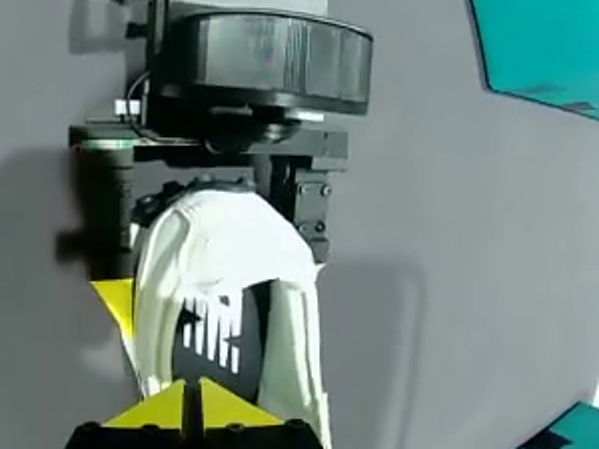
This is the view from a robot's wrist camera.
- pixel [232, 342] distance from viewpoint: 8.3 in
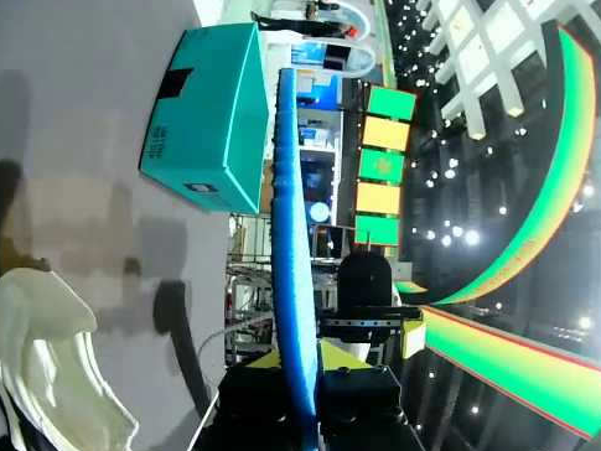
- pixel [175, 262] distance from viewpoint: 19.5 in
